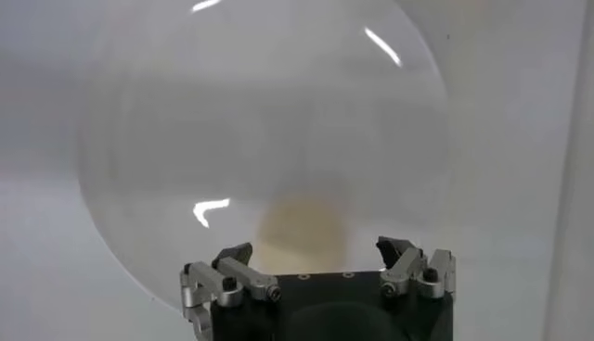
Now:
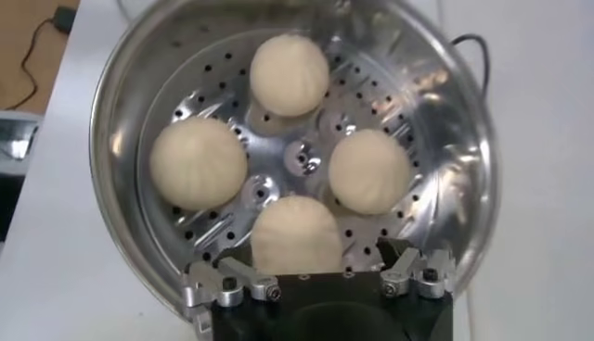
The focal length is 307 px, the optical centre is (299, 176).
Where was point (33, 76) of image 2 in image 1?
out of view
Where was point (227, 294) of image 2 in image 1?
moved
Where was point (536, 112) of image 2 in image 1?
out of view
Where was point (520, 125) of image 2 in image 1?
out of view
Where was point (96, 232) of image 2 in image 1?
out of view
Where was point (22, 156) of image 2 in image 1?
out of view
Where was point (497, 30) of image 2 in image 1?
out of view
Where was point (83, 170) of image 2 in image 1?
out of view
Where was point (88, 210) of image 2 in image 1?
out of view
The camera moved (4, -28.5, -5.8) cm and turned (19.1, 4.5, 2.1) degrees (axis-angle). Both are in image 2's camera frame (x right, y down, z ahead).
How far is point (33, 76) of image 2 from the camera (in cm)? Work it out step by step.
Same point in image 1: out of view, so can't triangulate
Depth by eye ≈ 111.8 cm
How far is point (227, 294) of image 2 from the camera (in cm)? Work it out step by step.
Same point in image 1: it moved, so can't triangulate
Depth by eye ≈ 14.3 cm
